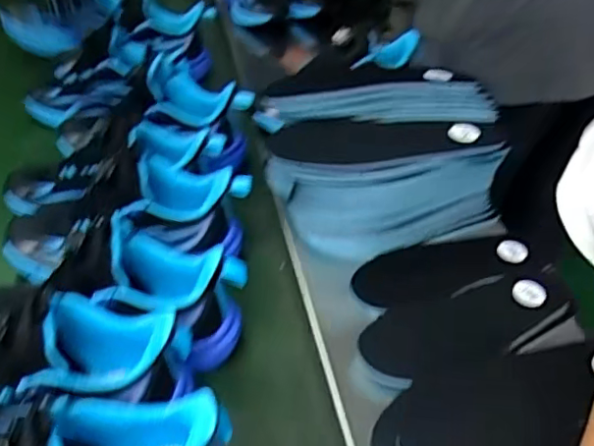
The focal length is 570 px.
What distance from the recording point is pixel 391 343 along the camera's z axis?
0.485 m

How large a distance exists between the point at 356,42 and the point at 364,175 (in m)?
0.289

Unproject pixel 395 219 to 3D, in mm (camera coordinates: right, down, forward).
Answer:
(97, -3, 574)

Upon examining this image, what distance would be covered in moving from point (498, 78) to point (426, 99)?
372 mm

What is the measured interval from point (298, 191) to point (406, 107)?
14.7 centimetres

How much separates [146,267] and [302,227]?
0.170m

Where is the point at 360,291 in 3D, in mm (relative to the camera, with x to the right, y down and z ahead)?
(59, 64, 542)

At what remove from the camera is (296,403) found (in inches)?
19.52

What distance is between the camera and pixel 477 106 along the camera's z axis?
0.607 m

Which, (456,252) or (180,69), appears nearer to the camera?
(456,252)

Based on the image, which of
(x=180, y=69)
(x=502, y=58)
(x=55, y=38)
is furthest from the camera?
(x=55, y=38)

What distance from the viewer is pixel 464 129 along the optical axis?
57.6 centimetres

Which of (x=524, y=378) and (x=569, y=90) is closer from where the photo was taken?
(x=524, y=378)

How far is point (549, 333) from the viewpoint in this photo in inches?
20.18

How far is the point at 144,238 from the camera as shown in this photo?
48.3 centimetres

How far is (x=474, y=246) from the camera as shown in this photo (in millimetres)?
609

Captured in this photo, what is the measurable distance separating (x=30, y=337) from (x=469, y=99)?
0.474 metres

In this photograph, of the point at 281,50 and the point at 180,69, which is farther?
the point at 281,50

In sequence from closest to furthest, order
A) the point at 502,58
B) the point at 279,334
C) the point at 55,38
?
the point at 279,334, the point at 502,58, the point at 55,38

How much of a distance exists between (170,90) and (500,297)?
43.3 cm

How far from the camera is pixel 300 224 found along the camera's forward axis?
57.8 centimetres

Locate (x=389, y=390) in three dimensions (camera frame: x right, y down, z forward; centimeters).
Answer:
(7.3, 13.4, 46.4)

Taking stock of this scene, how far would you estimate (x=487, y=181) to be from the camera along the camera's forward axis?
2.022 feet
